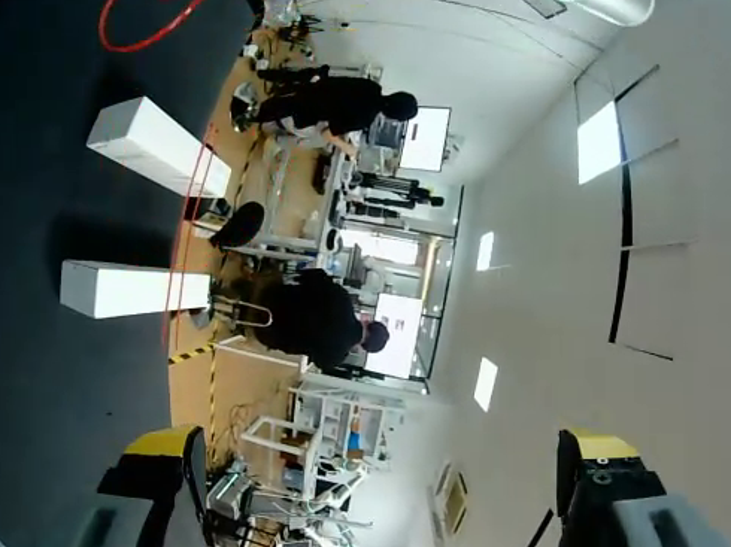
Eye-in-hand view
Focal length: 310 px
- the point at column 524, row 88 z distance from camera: 2.56 m.
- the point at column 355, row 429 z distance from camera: 4.42 m.
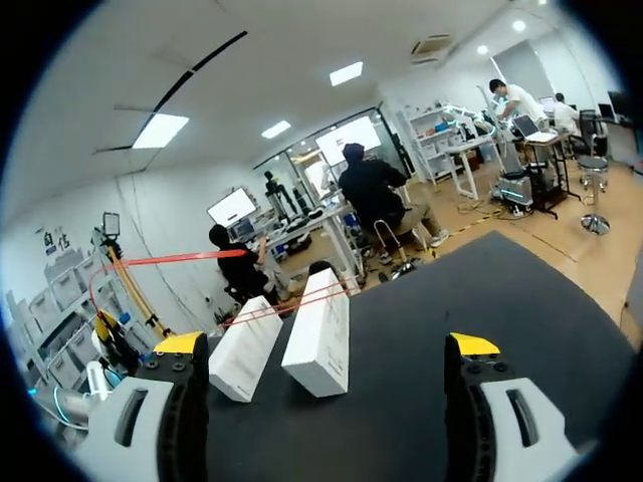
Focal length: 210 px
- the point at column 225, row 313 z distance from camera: 2.88 m.
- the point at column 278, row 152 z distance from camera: 5.47 m.
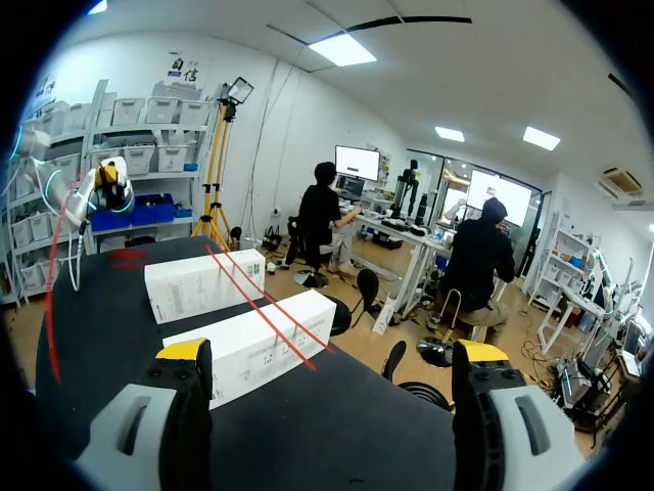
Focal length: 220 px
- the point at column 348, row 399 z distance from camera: 0.29 m.
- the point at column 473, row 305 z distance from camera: 1.06 m.
